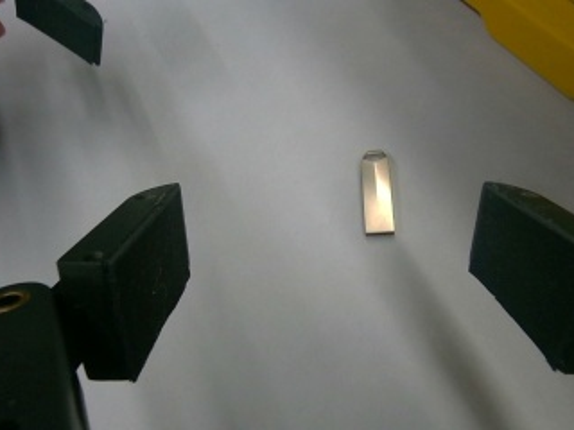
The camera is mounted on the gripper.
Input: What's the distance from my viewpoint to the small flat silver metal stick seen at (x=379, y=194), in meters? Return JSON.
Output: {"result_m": 0.167}
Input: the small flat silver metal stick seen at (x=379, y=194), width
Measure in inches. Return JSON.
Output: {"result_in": 0.5}
